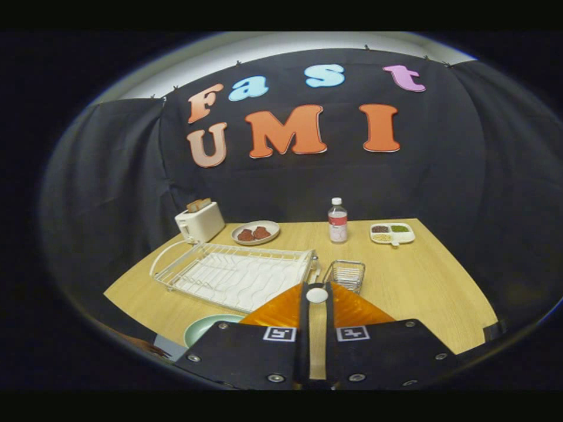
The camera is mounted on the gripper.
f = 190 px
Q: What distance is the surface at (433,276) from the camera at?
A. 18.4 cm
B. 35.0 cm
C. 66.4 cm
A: B. 35.0 cm
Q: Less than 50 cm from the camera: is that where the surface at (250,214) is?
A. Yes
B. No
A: B. No
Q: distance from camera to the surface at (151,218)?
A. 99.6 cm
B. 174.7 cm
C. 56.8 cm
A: A. 99.6 cm
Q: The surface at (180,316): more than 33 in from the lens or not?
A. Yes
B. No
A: B. No
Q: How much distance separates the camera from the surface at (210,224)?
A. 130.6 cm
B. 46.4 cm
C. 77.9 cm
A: C. 77.9 cm
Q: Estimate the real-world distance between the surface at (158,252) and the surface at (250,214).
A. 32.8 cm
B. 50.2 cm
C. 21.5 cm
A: B. 50.2 cm
